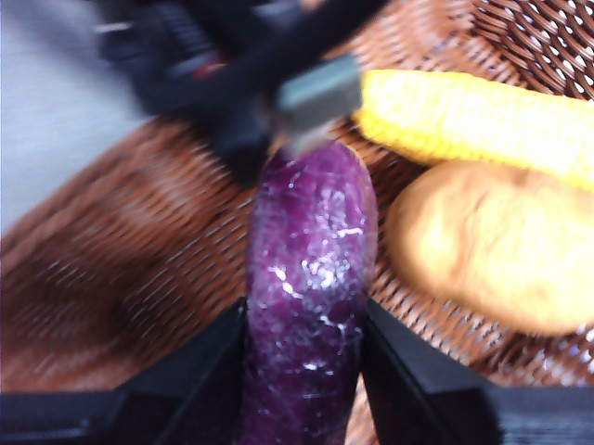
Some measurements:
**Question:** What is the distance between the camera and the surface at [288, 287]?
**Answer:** 9.4 cm

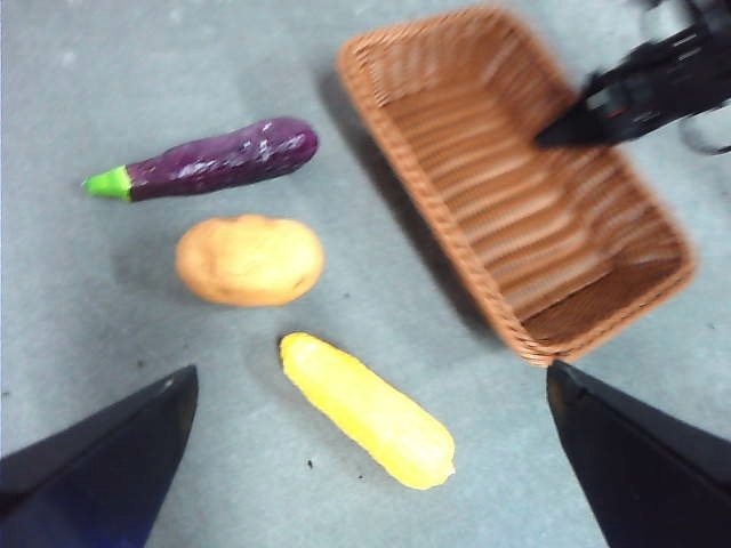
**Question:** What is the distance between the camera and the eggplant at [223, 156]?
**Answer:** 37.8 cm

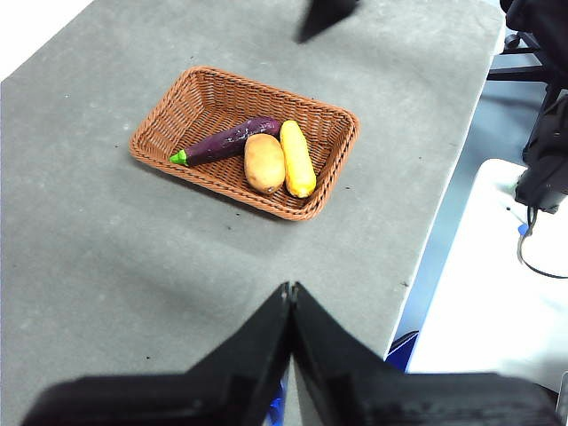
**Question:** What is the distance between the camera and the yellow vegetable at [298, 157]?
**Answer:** 55.9 cm

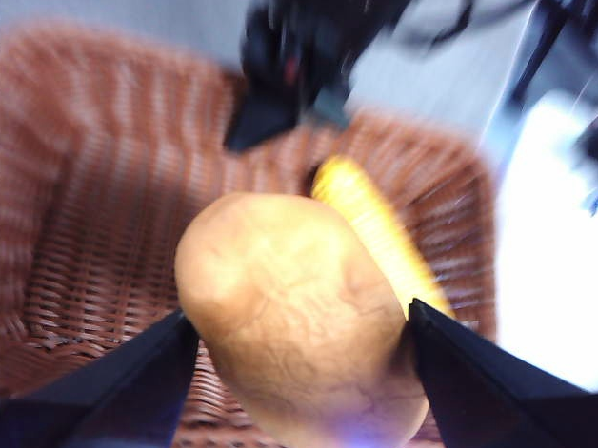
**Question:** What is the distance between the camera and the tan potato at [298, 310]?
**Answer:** 10.5 cm

